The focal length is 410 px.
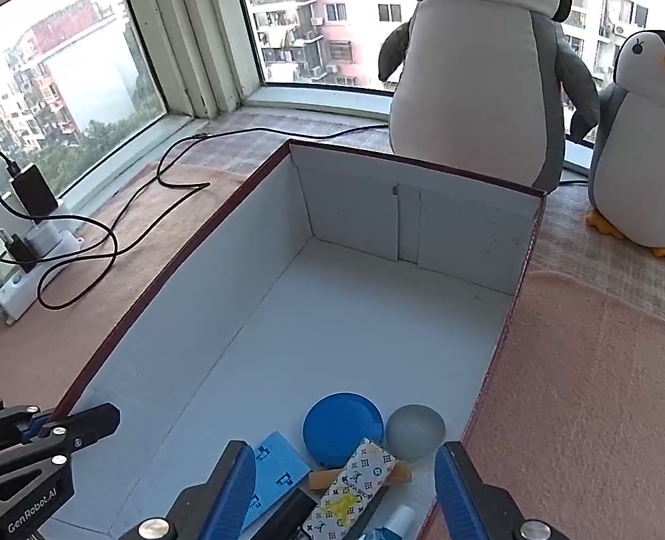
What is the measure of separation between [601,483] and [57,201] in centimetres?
60.3

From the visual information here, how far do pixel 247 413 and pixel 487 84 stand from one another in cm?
32.5

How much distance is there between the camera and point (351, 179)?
1.000 feet

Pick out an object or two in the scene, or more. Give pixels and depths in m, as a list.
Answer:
- blue round lid (342, 430): 0.234 m
- black cylinder (279, 525): 0.198 m
- grey disc (415, 432): 0.235 m
- patterned box (352, 499): 0.197 m

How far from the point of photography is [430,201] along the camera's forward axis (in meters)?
0.283

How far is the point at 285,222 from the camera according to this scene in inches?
13.07

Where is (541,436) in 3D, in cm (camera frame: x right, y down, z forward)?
(13.6, 10.3, 22.5)

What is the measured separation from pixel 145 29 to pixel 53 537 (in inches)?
25.07

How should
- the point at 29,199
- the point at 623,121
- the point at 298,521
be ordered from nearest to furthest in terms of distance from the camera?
1. the point at 298,521
2. the point at 623,121
3. the point at 29,199

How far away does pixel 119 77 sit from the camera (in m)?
0.521

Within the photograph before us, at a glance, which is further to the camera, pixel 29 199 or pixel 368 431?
pixel 29 199

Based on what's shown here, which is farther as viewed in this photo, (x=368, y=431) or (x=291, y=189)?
(x=291, y=189)

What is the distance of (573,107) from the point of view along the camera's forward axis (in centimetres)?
32.2

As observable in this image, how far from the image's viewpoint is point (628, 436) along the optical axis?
211 millimetres

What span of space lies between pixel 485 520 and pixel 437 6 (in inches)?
14.48

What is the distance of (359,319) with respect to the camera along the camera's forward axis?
308mm

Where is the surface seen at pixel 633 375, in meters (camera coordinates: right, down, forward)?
(0.226, 0.068, 0.240)

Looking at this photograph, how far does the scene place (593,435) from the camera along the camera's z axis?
0.218 metres
